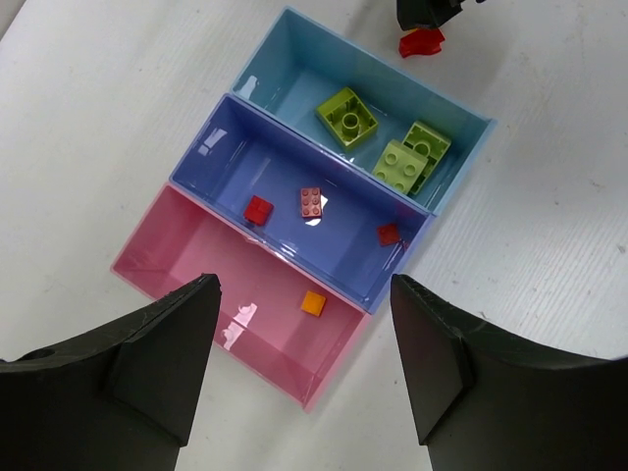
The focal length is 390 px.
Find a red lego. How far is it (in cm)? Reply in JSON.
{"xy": [310, 195], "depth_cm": 31.2}
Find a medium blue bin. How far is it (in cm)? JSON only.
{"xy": [304, 63], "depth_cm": 32.1}
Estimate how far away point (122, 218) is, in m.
0.34
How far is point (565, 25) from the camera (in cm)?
31.8
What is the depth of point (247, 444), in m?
0.31
